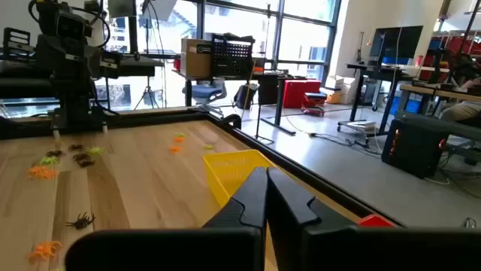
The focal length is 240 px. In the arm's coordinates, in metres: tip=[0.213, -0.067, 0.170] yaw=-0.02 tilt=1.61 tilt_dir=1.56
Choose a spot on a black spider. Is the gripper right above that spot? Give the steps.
Black spider: at (84, 221)
Spot straight below the gripper: below the image
Offset right in the image ≈ -0.223 m
Offset up in the image ≈ 0.181 m
Image right, in the arm's axes = (cos(yaw), sin(yaw)) = (cos(-0.02), sin(-0.02)) = (1.000, -0.020)
Image up, in the arm's axes = (-sin(yaw), cos(yaw)) = (0.020, 1.000)
Move = offset right · image right + offset up · image up = -0.223 · (1.000, -0.020) + 0.181 · (0.020, 1.000) = (-0.219, 0.185) m
Target = tip + move = (0.213, -0.067) + (-0.219, 0.185) = (-0.006, 0.118) m
Distance to move = √((-0.219)² + 0.185²) = 0.287 m
Lined up (within 0.02 m)? 0.287 ≥ 0.02, so no
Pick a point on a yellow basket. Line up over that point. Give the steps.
Yellow basket: at (229, 165)
Spot straight below the gripper: below the image
Offset right in the image ≈ -0.031 m
Offset up in the image ≈ 0.317 m
Image right, in the arm's axes = (cos(yaw), sin(yaw)) = (cos(-0.02), sin(-0.02)) = (1.000, -0.020)
Image up, in the arm's axes = (-sin(yaw), cos(yaw)) = (0.020, 1.000)
Move = offset right · image right + offset up · image up = -0.031 · (1.000, -0.020) + 0.317 · (0.020, 1.000) = (-0.025, 0.318) m
Target = tip + move = (0.213, -0.067) + (-0.025, 0.318) = (0.188, 0.251) m
Distance to move = √((-0.025)² + 0.318²) = 0.319 m
Already lined up (within 0.02 m)? 0.319 ≥ 0.02, so no
